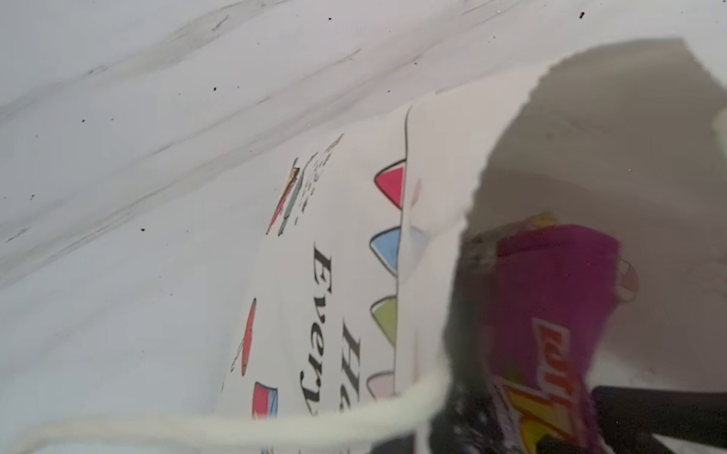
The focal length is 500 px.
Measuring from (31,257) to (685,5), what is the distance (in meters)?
0.61

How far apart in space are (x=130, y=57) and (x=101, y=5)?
0.07m

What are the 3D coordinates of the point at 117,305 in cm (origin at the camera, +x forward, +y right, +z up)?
(40.3, -17.5, -4.9)

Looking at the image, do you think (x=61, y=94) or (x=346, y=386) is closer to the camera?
(x=346, y=386)

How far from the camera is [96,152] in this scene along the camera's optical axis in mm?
441

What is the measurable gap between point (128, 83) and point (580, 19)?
42.4 centimetres

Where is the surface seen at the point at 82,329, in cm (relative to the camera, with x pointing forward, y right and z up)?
(39.9, -19.5, -6.3)

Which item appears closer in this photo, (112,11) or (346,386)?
(346,386)

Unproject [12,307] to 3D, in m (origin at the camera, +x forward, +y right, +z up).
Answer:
(0.408, -0.249, -0.049)

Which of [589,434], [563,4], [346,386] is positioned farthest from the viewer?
[563,4]

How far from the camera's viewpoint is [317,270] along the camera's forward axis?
14.6cm

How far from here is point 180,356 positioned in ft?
1.28

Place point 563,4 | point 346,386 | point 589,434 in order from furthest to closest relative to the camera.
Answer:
point 563,4
point 589,434
point 346,386

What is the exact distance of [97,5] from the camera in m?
0.49

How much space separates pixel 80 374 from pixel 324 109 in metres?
0.25

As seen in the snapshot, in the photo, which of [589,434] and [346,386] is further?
[589,434]

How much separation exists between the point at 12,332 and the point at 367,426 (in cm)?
38.8

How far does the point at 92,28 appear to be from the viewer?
0.48 m

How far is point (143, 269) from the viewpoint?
0.41m

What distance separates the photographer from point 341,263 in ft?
0.45

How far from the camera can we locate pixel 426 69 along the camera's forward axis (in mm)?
446

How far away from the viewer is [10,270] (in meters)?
0.42

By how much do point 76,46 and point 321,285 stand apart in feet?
1.47
